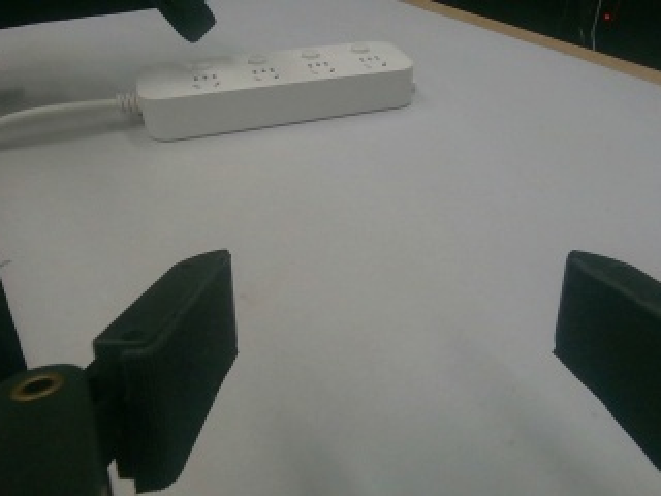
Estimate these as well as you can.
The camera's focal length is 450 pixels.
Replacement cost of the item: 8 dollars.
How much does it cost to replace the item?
8 dollars
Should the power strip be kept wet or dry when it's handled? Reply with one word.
Dry
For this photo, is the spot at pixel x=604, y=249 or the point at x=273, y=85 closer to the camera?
The spot at pixel x=604, y=249
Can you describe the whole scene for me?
A white power strip with a row of sockets and buttons lies on a pale tabletop, with its cord running off to the left. Two dark gripper fingers reach in from the lower left and right, held wide apart with nothing between them. The area beyond the table's edge is dark.
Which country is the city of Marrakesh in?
Marrakesh is in Morocco.
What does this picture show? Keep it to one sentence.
It shows an open dark gripper over a pale table with a white power strip lying further back.
